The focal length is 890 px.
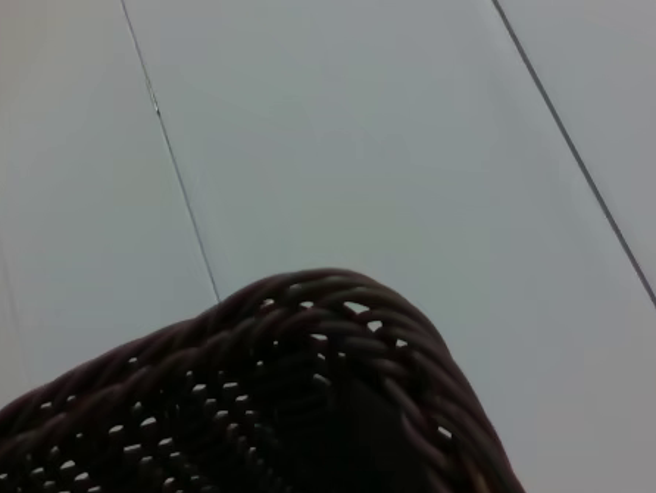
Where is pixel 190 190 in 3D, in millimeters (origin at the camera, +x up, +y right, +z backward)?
(53, -130, -840)

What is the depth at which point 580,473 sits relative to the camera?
0.552 meters

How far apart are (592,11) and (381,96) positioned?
17.4 cm

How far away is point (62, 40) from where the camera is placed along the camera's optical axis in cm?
102.7

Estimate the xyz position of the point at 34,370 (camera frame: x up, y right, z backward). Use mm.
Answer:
(-139, -330, -1004)

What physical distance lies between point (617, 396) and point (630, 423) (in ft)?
0.055

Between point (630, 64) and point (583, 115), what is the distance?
0.041 meters

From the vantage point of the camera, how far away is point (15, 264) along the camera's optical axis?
1.055 m

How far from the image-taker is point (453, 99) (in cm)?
64.3

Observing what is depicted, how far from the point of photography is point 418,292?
2.121 feet

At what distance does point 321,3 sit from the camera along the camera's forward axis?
0.742 metres

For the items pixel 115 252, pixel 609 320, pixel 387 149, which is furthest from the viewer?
pixel 115 252

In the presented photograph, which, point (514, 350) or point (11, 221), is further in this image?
point (11, 221)

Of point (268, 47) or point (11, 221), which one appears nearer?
point (268, 47)

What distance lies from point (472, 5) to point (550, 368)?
10.31 inches

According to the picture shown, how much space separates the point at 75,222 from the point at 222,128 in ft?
0.829

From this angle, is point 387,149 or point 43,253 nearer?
point 387,149

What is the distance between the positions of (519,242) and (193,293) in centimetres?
34.2

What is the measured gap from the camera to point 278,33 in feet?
2.542

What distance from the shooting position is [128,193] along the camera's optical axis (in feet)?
2.979

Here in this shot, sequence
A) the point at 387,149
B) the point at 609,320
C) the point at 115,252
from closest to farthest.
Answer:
the point at 609,320
the point at 387,149
the point at 115,252

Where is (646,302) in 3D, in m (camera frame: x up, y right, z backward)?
(-0.033, 0.188, -0.535)

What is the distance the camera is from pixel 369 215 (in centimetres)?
68.5
